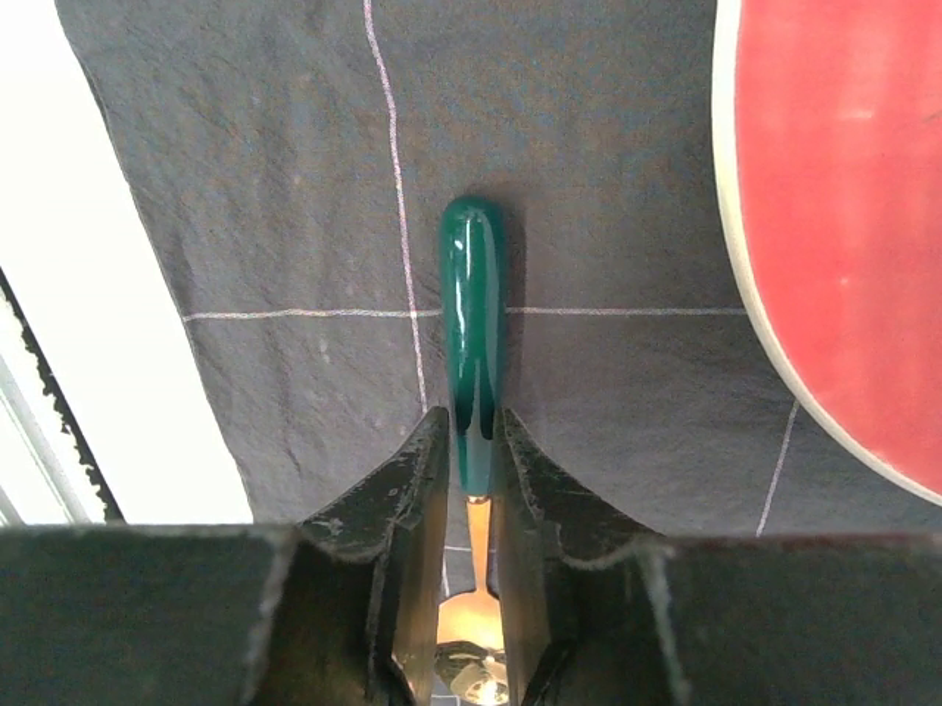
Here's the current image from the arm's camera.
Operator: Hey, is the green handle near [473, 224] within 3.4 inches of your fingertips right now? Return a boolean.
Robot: True
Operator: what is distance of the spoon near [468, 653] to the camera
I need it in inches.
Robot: 8.1 inches.
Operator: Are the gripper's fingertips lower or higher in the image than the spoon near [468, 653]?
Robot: Higher.
